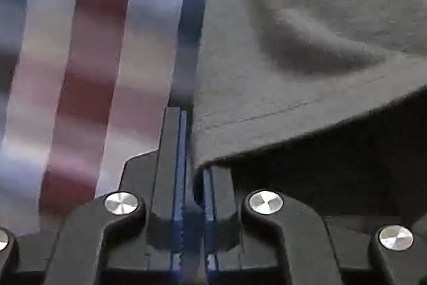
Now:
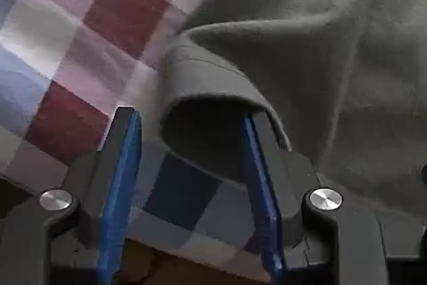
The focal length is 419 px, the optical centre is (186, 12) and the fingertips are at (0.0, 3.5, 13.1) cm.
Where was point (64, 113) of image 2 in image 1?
[60, 185]
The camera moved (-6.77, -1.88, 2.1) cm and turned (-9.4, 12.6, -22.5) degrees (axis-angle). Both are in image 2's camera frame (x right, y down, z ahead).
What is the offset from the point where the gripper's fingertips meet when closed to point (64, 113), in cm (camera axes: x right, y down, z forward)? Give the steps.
Same point in image 1: (60, 185)
Lens distortion: too large to triangulate
Depth ≈ 13.6 cm
Right of the camera ≈ -4.2 cm
Down from the camera ≈ 3.5 cm
Offset = (right, down, depth) − fingertips = (-4.2, 3.5, 13.6) − (0.0, 3.5, 13.1) = (-4.2, 0.0, 0.5) cm
Would the fingertips close on that exact spot? maybe
